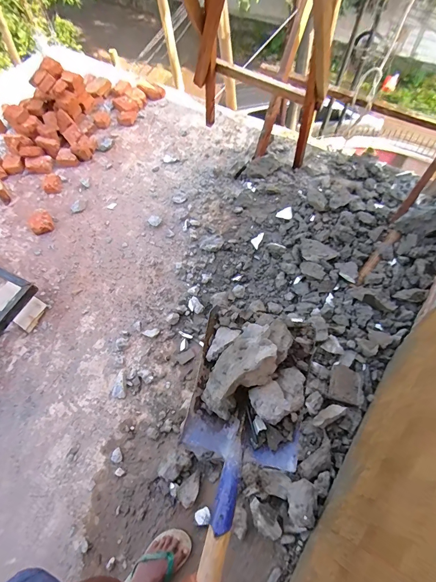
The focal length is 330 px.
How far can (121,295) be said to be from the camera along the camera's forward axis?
1.56 m

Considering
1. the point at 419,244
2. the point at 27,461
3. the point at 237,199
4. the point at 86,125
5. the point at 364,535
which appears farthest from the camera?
the point at 86,125

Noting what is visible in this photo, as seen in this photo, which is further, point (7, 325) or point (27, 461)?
point (7, 325)

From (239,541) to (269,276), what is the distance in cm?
101.4

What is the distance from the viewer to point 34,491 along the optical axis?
1.18 metres

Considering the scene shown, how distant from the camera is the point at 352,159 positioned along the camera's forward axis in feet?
5.93

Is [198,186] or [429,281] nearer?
[429,281]

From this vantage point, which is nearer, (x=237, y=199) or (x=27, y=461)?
(x=27, y=461)

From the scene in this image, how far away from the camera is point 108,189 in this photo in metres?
1.86

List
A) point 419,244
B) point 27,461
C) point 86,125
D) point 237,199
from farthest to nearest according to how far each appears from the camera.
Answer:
point 86,125
point 237,199
point 419,244
point 27,461

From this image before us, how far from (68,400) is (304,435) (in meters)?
0.94

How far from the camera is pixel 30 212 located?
179.5 cm

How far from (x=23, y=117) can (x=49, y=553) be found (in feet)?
7.00

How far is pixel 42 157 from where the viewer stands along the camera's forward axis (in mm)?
1910

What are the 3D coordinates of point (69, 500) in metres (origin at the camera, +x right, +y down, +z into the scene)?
(-0.532, 0.748, 1.165)

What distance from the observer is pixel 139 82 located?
2250 millimetres

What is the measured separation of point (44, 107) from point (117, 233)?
93.2 cm

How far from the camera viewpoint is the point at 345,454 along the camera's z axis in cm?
111.4

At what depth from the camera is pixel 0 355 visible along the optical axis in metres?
1.44

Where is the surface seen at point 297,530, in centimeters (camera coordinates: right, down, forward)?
(26.0, 78.0, 106.1)

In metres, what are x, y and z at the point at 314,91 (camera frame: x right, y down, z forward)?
(0.422, -0.874, 1.427)

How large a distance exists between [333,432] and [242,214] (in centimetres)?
109.4

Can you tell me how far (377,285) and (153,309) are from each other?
98.6 cm
